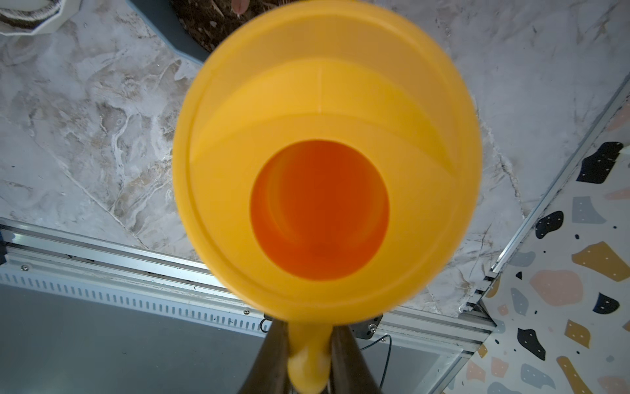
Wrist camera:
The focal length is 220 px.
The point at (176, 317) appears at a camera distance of 39.7 centimetres.
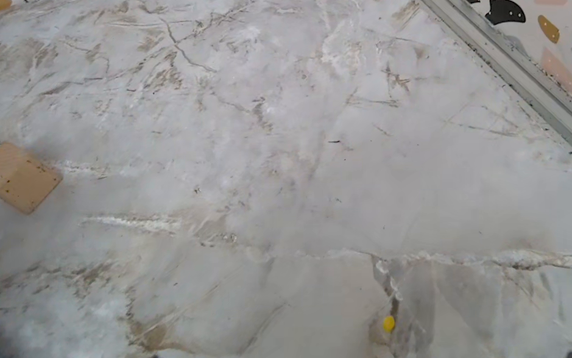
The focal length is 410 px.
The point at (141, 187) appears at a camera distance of 31.1 centimetres.
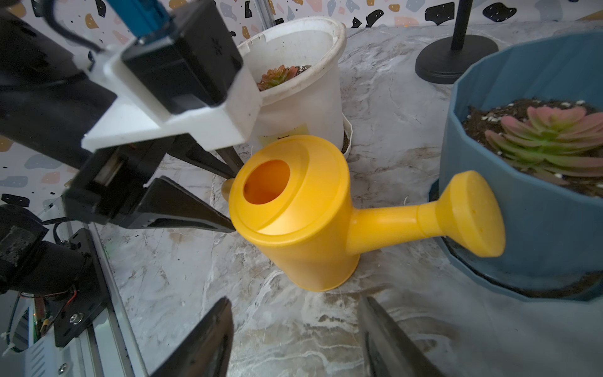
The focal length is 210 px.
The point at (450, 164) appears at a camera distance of 14.8 centimetres.
